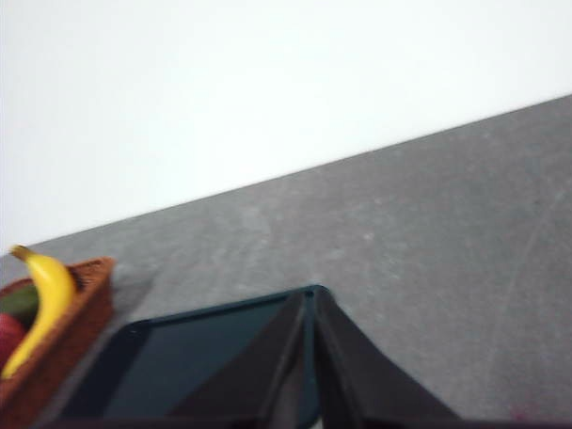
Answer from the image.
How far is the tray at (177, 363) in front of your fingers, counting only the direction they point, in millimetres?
about 231 mm
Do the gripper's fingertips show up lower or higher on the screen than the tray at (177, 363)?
higher
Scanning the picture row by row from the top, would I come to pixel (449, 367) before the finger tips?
no
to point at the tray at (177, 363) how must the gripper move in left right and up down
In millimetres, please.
128 mm left / 230 mm down
